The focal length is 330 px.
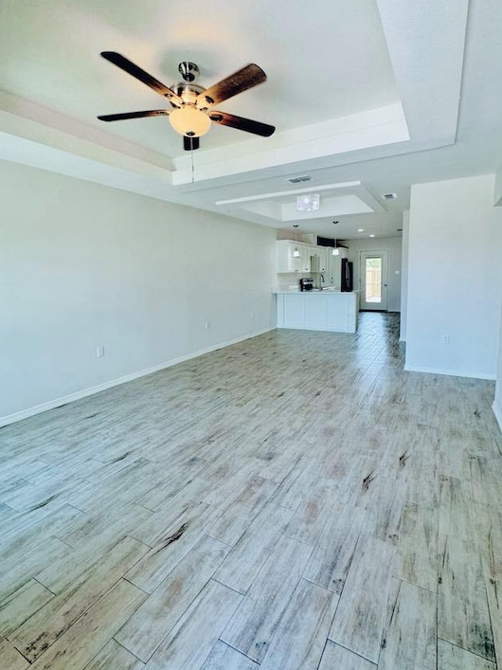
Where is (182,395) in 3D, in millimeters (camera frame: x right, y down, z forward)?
(-774, 673, 3859)

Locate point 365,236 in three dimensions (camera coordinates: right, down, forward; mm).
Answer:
(3498, -3038, 9552)

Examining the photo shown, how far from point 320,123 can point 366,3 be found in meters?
1.34

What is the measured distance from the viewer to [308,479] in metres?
2.24

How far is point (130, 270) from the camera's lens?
4281mm

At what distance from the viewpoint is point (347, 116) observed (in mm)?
2619

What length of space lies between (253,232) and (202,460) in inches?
205

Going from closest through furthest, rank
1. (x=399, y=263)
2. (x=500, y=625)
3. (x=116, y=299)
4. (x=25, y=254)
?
(x=500, y=625) → (x=25, y=254) → (x=116, y=299) → (x=399, y=263)

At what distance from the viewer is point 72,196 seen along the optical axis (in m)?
3.56

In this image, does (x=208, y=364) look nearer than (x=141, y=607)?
No

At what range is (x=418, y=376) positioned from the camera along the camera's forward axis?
4143 mm

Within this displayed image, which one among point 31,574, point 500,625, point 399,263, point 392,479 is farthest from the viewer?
point 399,263

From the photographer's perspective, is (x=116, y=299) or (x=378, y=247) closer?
(x=116, y=299)

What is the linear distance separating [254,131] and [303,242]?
266 inches

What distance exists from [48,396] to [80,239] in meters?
1.73

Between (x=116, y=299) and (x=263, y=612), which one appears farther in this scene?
(x=116, y=299)

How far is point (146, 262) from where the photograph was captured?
448cm

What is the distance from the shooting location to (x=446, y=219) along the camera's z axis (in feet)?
12.8

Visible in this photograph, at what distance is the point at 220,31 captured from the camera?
1.70m

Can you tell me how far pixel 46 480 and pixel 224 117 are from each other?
2.74m

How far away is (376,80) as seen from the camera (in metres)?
2.09

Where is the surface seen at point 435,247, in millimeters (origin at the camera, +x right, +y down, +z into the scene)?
(2393, -1142, 4020)

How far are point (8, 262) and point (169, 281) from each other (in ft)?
6.66
